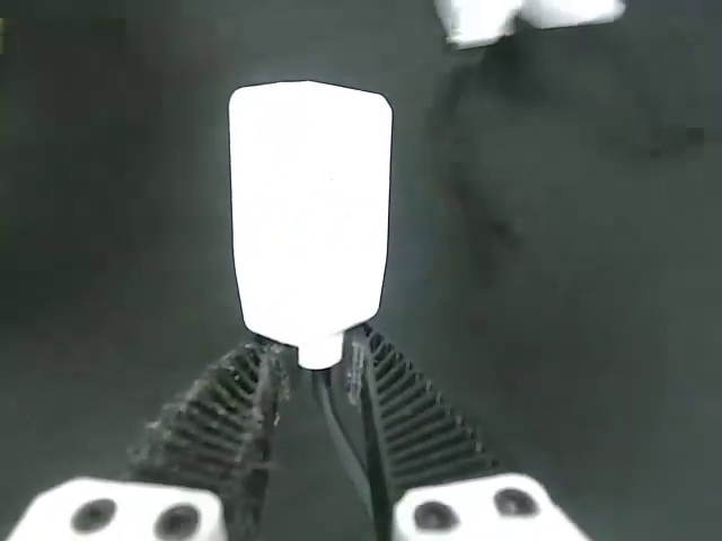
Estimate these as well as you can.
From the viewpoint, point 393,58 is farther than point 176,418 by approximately 16.9 centimeters.
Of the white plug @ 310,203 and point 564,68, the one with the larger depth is point 564,68.
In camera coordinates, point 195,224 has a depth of 25.5 centimeters.
